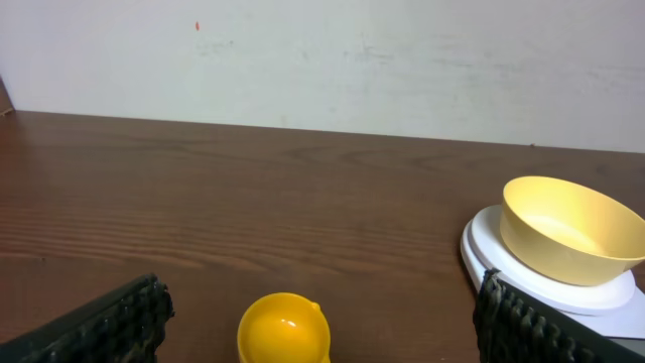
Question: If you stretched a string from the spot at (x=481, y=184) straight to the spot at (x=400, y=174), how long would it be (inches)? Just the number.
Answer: 4.8

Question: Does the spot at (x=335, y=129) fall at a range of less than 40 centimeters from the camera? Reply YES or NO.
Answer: NO

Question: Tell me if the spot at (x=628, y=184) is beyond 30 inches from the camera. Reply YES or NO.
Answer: NO

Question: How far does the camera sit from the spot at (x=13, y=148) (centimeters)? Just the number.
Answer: 47.5

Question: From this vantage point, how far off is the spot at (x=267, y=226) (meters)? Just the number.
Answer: 0.371

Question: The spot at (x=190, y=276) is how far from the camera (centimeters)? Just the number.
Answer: 30.2

